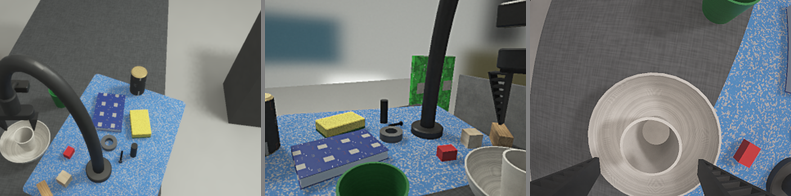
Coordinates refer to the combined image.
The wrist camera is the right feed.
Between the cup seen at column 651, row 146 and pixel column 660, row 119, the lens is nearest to pixel column 660, row 119.
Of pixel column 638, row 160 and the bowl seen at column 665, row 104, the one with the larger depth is the bowl seen at column 665, row 104.
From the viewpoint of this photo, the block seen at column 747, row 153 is twenty-three centimetres away.
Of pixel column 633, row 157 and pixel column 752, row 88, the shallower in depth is pixel column 633, row 157.
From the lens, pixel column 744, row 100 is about twenty-five centimetres away.
